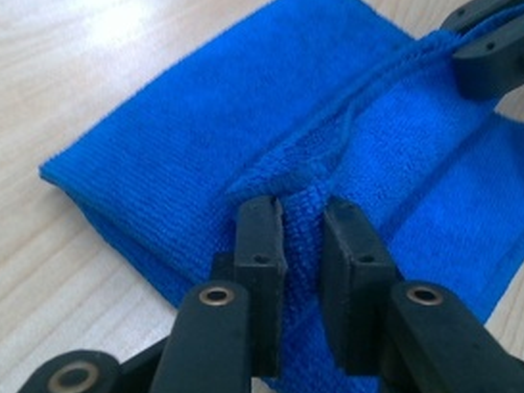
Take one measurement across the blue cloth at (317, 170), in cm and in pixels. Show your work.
True size ≈ 14.3 cm
Endpoints: (187, 58), (486, 316)
Size in the image = √((486 - 187)² + (316 - 58)²) = 395 px
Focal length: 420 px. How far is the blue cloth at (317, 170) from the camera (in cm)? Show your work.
Depth = focal length · true size / size in the image = 420 · 14.3 / 395 = 15.2 cm
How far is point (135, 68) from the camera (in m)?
0.19
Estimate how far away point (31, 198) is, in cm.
15.2
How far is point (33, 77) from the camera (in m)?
0.18
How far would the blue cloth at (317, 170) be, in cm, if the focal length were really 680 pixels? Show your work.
Depth = focal length · true size / size in the image = 680 · 14.3 / 395 = 24.6 cm
